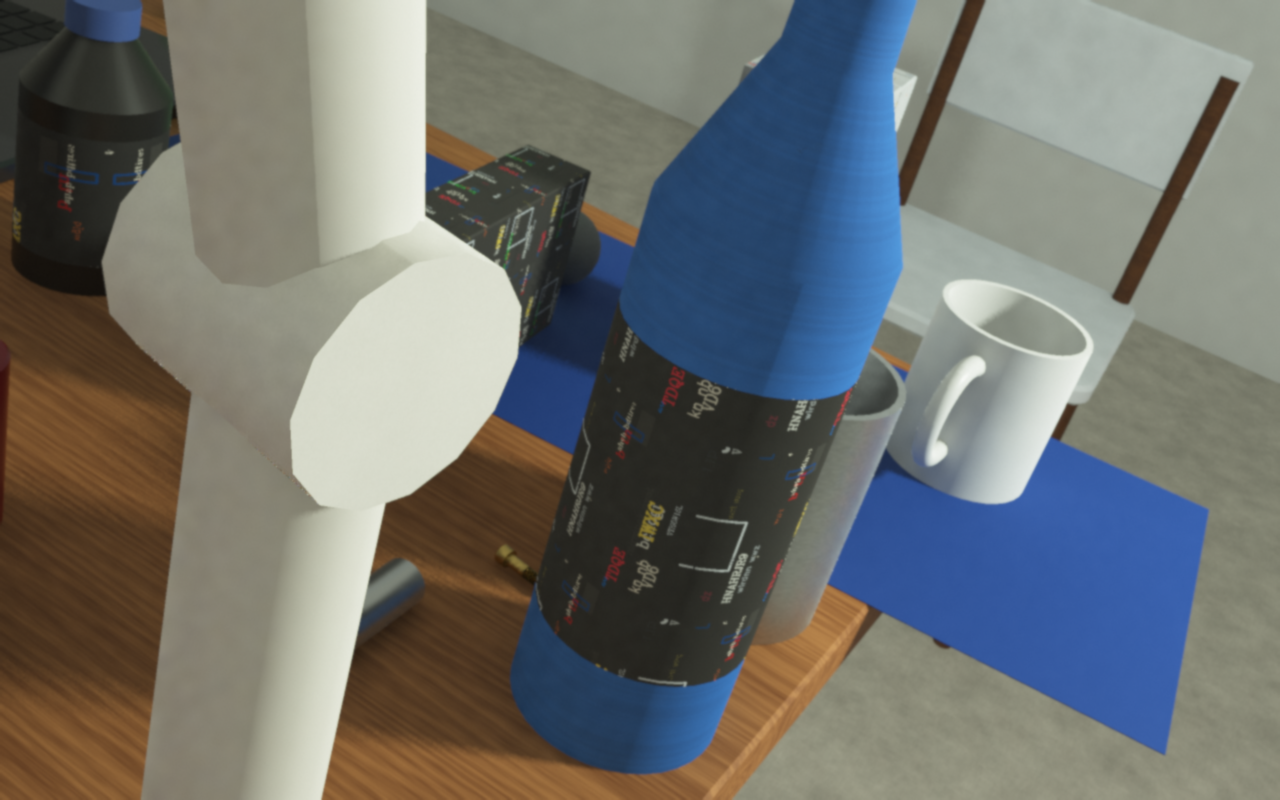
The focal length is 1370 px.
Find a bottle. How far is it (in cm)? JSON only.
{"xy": [83, 143], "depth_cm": 57.9}
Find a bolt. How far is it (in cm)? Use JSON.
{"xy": [515, 563], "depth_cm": 52.7}
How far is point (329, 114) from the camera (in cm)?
21.1
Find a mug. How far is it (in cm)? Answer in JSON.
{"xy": [987, 389], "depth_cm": 64.5}
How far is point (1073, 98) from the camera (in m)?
2.047
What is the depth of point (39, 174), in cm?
58.8
